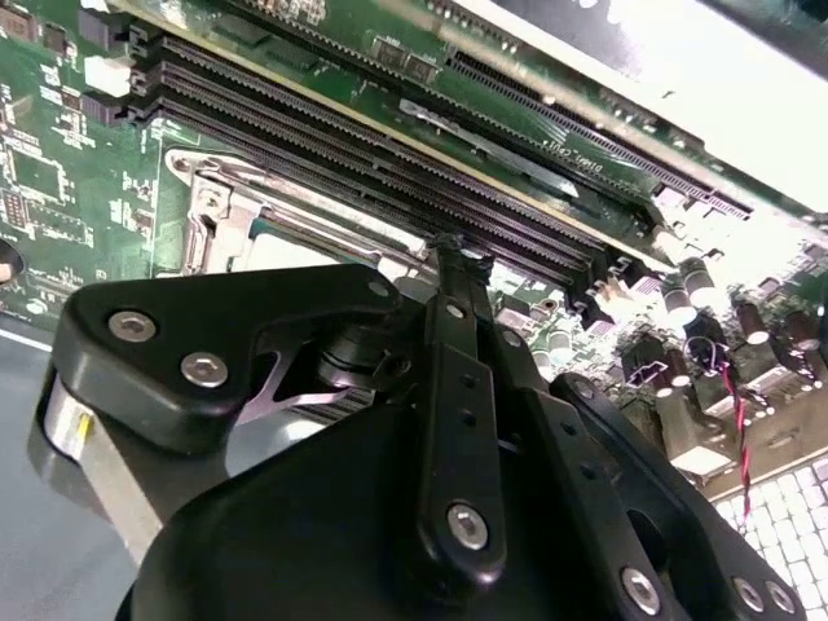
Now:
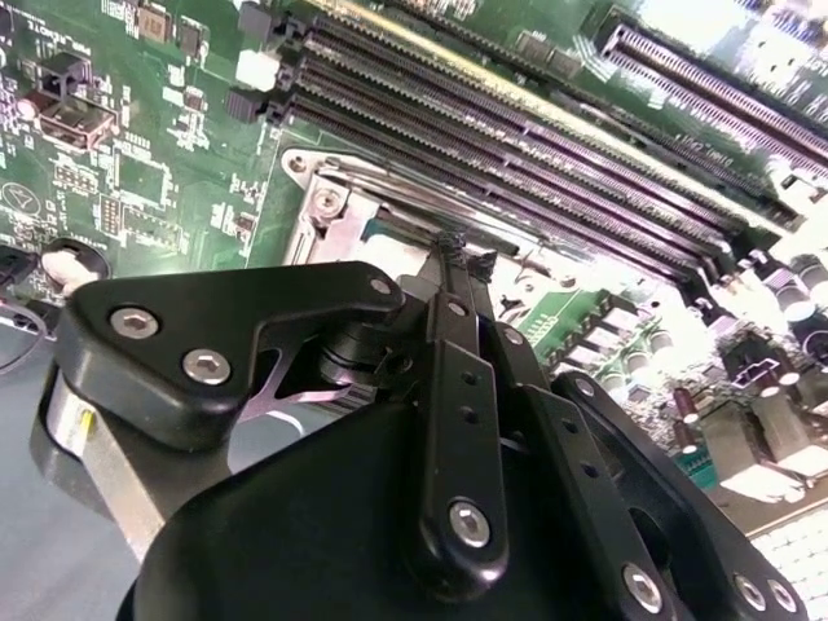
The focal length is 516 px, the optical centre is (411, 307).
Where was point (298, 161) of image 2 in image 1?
[183, 160]
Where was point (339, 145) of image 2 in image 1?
[219, 146]
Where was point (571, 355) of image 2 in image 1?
hidden
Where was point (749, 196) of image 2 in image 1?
[617, 204]
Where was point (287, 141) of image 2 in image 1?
[169, 141]
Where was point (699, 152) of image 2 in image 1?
[568, 157]
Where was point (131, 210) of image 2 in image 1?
[33, 204]
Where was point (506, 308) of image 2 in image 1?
hidden
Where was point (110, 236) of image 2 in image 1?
[18, 228]
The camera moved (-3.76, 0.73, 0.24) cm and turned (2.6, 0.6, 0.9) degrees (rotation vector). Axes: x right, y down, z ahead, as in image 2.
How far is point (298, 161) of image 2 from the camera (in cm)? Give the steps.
In image 1: (183, 160)
Lens distortion: small
Corrected for the turn = (183, 160) rotated by (-2.6, -0.6, -0.9) degrees = (177, 188)
Parallax in x = 177 − 298 = -121 px
Pixels from centre = 177 − 411 = -234 px
Depth = (focal length × move right − pixels from centre × move ahead) ÷ parallax = (516 × (-3.76) − (-234) × 0.24) ÷ (-121) = (-1940.16 − (-56.16)) ÷ (-121) = -1884 ÷ (-121) = 15.6 cm
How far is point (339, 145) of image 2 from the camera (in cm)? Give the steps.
In image 1: (219, 146)
Lens distortion: small
Corrected for the turn = (219, 146) rotated by (-2.6, -0.6, -0.9) degrees = (213, 174)
Parallax in x = 213 − 339 = -126 px
Pixels from centre = 213 − 411 = -198 px
Depth = (focal length × move right − pixels from centre × move ahead) ÷ parallax = (516 × (-3.76) − (-198) × 0.24) ÷ (-126) = (-1940.16 − (-47.52)) ÷ (-126) = -1892.64 ÷ (-126) = 15.0 cm
